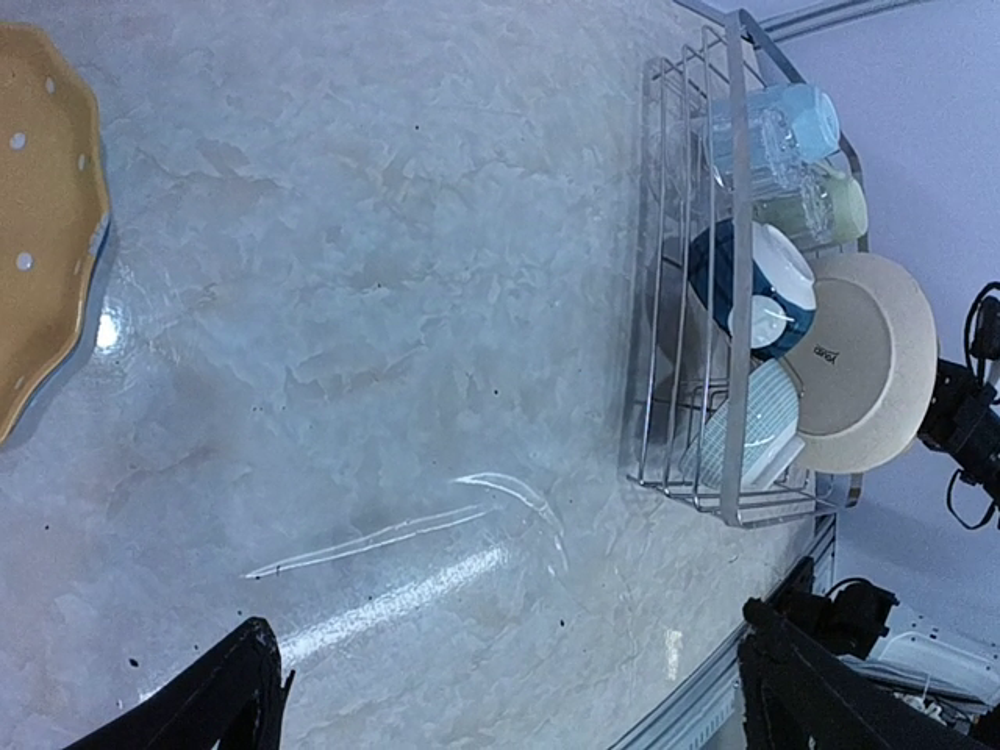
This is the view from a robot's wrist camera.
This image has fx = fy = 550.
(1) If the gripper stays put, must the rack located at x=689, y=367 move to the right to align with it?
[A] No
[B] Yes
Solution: A
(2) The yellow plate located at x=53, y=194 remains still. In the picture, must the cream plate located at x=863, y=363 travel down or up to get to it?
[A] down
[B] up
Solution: B
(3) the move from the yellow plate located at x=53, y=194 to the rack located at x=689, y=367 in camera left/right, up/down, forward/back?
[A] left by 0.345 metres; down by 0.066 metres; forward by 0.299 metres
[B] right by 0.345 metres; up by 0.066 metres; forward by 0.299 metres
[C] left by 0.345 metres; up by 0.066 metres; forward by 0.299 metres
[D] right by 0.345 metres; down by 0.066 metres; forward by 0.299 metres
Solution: D
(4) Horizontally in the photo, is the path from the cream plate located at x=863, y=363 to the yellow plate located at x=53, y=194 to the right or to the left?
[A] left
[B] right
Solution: A
